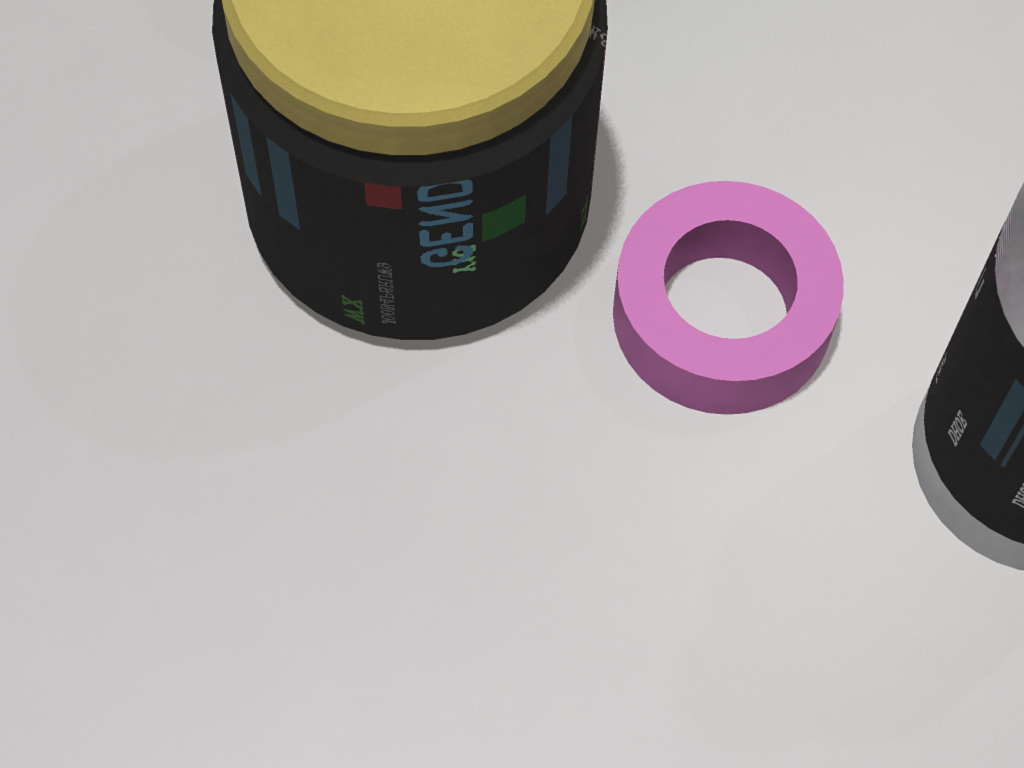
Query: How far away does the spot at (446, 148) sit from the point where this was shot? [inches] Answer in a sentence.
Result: Looking through the camera, the spot at (446, 148) is about 17.2 inches away.
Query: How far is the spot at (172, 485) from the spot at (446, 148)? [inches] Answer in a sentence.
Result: The Euclidean distance from the spot at (172, 485) to the spot at (446, 148) measures 4.6 inches.
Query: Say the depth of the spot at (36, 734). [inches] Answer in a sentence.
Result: The camera sees the spot at (36, 734) at a depth of 18.5 inches.
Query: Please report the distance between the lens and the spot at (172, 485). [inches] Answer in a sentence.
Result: The image puts the spot at (172, 485) at a depth of 19.6 inches.
